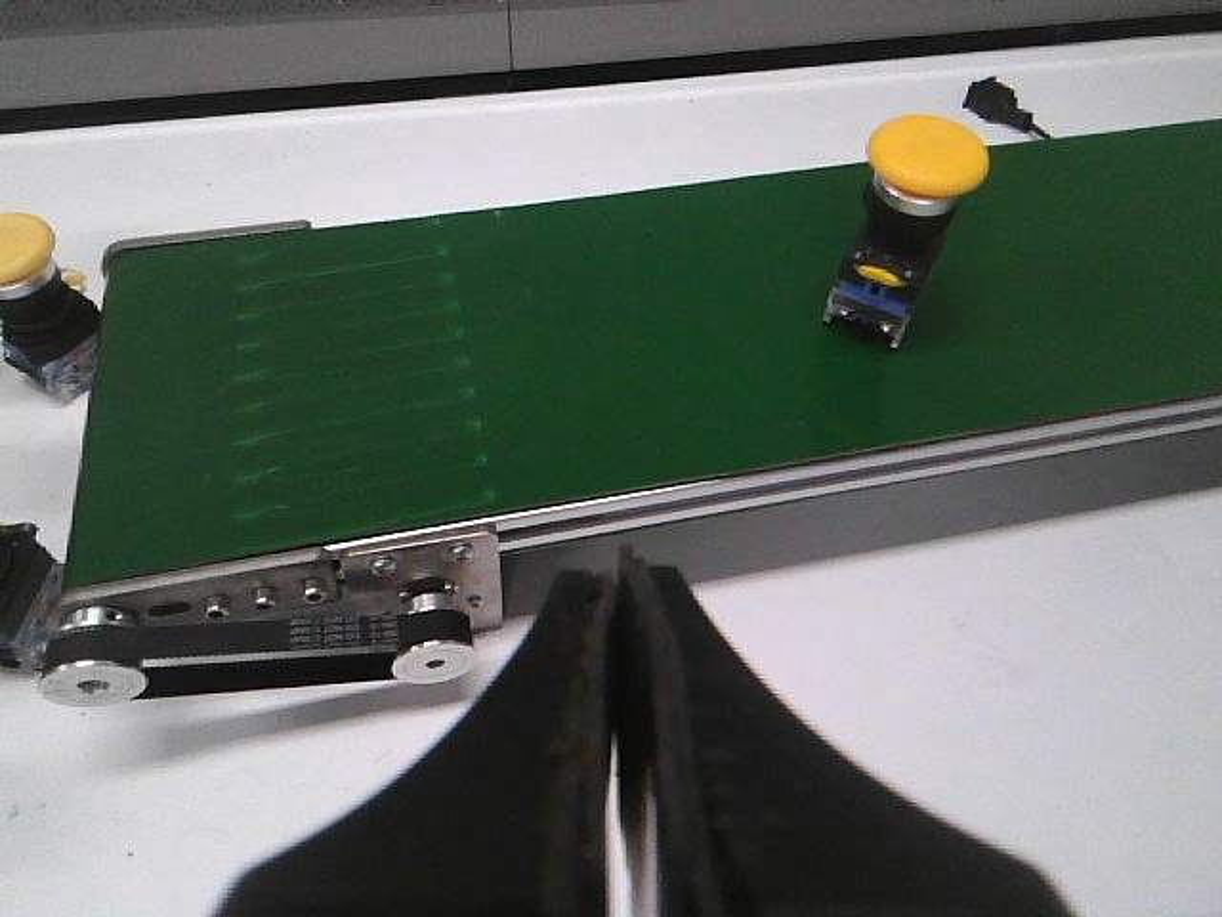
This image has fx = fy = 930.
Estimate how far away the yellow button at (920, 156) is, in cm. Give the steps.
True size ≈ 3.6 cm
Edges: (869, 156), (988, 156)
Size in pixels = 988 - 869 = 119 px
Depth = focal length * true size / size in pixels = 930 * 3.6 / 119 = 28.1 cm
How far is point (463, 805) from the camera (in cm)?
6.7
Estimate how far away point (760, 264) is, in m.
0.376
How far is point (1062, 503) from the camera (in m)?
0.393
